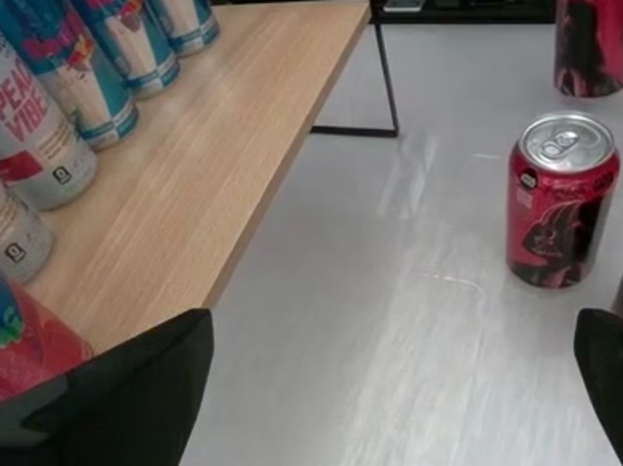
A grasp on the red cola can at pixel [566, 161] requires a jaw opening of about 2.4 inches.
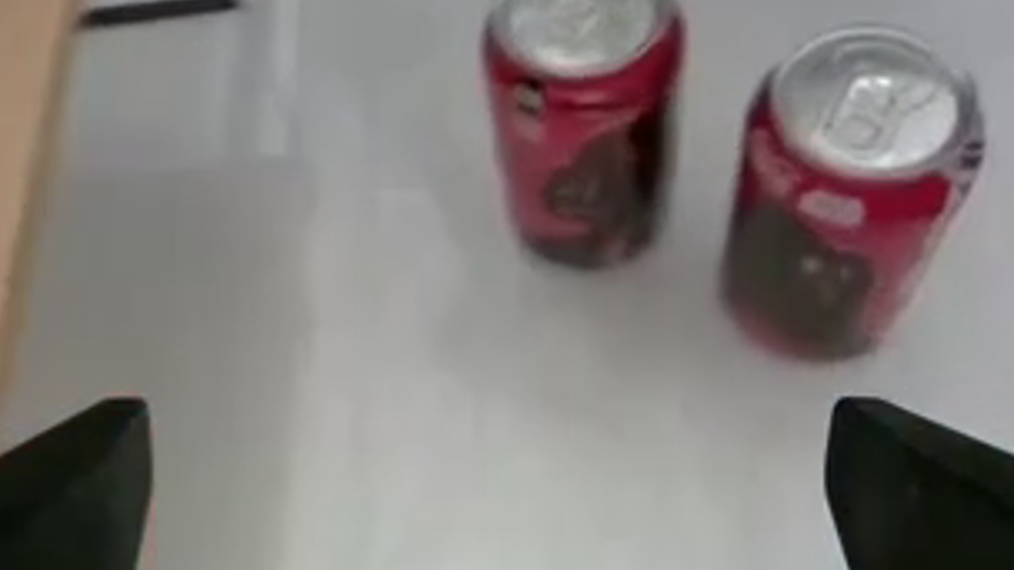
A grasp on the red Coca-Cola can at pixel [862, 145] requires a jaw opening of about 2.3 inches.
